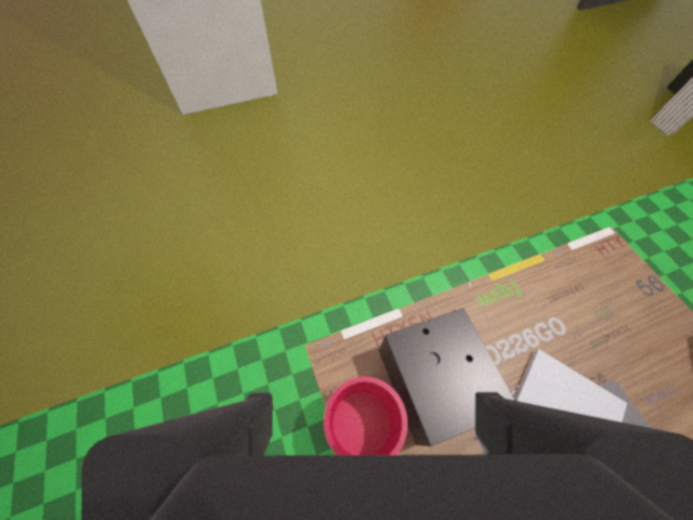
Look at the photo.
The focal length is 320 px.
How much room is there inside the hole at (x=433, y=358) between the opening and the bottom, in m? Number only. 0.004
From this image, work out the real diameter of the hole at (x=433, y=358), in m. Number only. 0.011
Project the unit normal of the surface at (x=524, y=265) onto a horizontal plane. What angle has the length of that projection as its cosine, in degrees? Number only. 88
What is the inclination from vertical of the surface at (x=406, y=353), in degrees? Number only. 90
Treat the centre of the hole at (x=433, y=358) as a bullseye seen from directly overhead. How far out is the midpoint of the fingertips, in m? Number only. 0.079
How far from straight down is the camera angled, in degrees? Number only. 29
